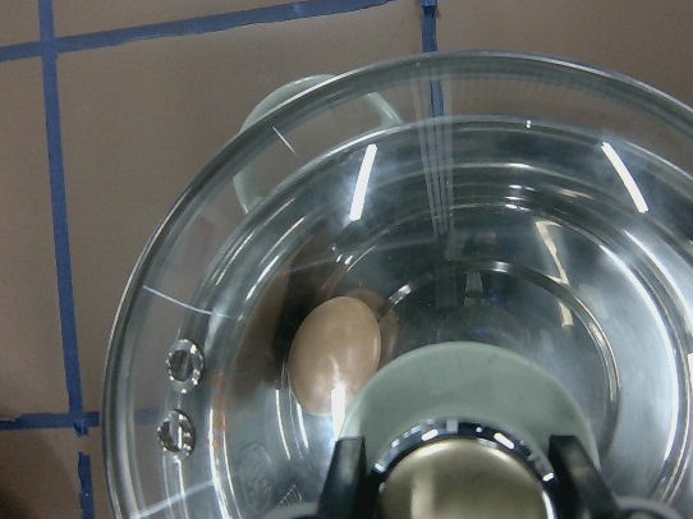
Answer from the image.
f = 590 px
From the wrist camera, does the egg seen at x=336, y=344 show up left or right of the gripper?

Left.

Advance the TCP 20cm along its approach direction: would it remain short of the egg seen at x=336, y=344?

No.

